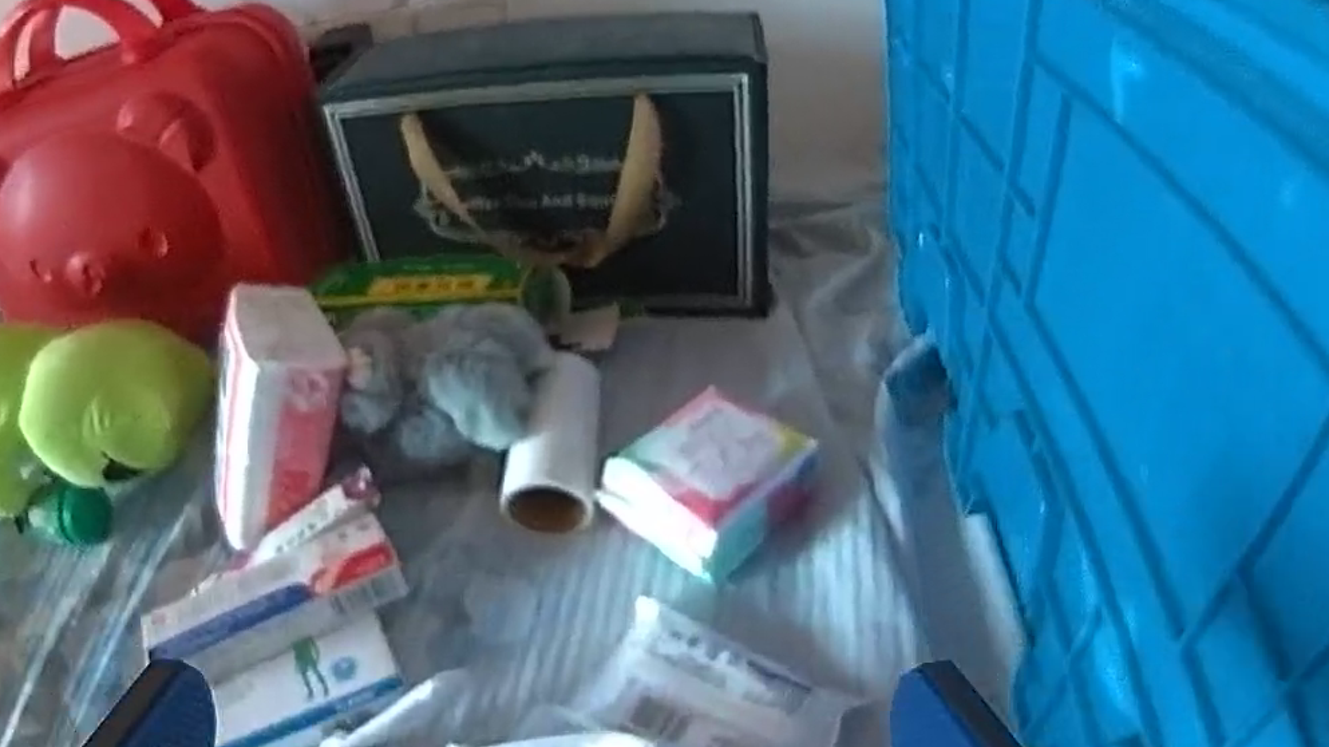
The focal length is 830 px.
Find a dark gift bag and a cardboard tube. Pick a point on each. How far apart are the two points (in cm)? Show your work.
Dark gift bag: at (602, 149), depth ~ 45.8 cm
Cardboard tube: at (550, 469), depth ~ 39.6 cm
Difference in the image plane ~ 18.2 cm
Depth difference = 45.8 - 39.6 = 6.2 cm
Distance = sqrt(difference in the image plane**2 + depth difference**2) = sqrt(18.2**2 + 6.2**2) = 19.2 cm
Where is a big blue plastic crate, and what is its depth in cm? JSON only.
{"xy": [1211, 166], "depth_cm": 11.7}
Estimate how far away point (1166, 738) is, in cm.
13.7
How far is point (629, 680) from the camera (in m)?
0.334
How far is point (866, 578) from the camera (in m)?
0.351
